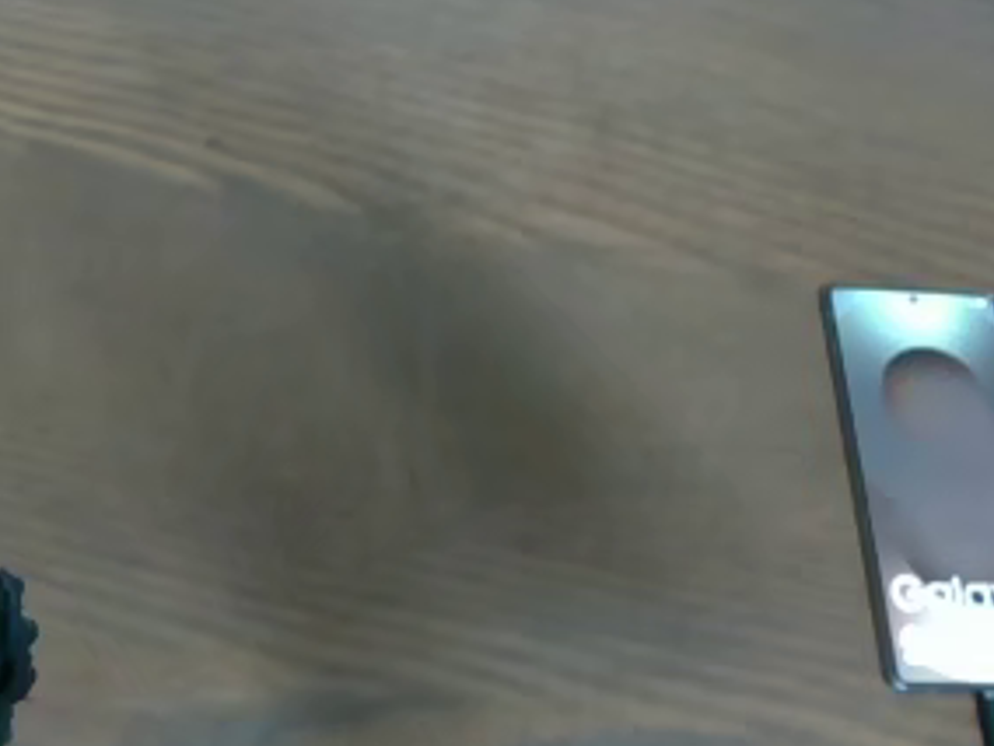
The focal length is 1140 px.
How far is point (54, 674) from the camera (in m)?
0.354
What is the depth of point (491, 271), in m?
0.464
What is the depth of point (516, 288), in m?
0.461
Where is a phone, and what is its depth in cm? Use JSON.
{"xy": [946, 464], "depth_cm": 44.6}
